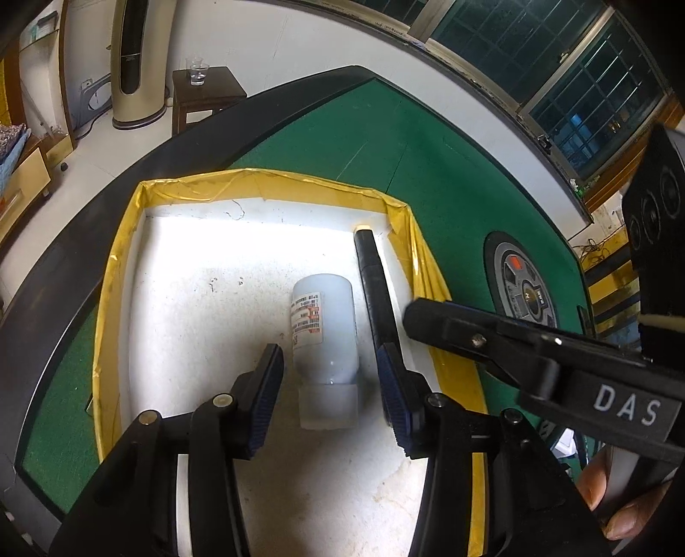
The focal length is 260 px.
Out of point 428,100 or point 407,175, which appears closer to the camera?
point 407,175

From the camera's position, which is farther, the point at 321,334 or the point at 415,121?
the point at 415,121

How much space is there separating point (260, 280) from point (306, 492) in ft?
0.38

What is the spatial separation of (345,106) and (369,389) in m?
0.36

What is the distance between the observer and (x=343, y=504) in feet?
0.33

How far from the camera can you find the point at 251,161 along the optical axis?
7.69 inches

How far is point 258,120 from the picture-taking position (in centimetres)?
22.4

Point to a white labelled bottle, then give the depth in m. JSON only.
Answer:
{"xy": [323, 330], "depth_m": 0.120}

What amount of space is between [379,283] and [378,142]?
22.7 centimetres

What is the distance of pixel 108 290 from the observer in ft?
0.27

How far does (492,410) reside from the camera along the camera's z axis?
0.589 ft

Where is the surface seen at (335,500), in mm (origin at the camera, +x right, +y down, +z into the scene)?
(3, 112, 102)

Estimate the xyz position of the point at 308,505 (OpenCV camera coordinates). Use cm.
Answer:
(-1.1, 11.1, 9.6)

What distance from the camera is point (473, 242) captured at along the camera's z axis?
27.5 cm

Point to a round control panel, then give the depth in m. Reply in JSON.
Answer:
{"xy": [524, 291], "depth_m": 0.285}

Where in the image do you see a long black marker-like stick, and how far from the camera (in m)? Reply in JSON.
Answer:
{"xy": [374, 282], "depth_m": 0.155}

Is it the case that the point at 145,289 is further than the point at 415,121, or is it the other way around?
the point at 415,121

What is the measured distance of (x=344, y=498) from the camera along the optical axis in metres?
0.10

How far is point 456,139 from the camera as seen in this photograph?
1.486ft

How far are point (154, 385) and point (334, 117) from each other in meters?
0.33
